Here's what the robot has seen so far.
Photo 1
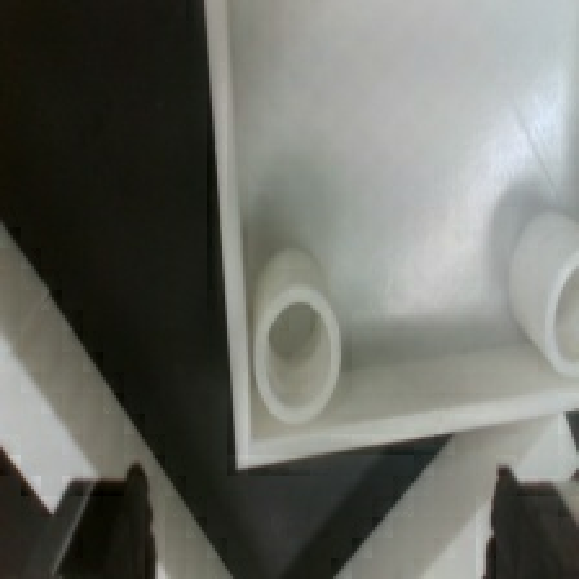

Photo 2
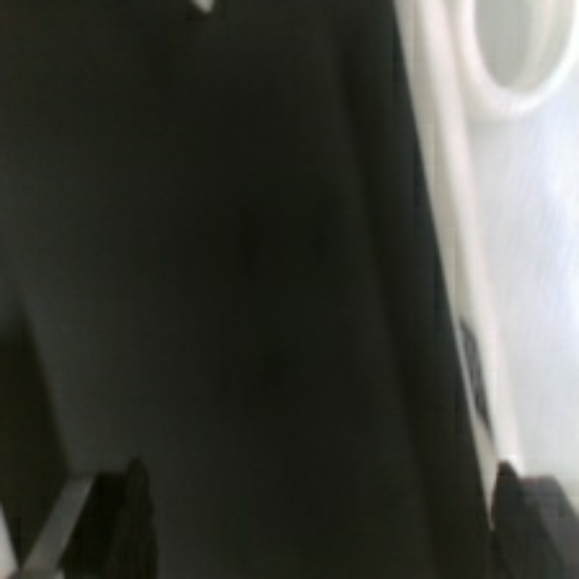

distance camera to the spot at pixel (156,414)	16.2 centimeters
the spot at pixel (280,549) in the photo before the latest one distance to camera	20.2 centimeters
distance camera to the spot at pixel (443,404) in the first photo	16.8 centimeters
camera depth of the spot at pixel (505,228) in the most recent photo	13.8 centimeters
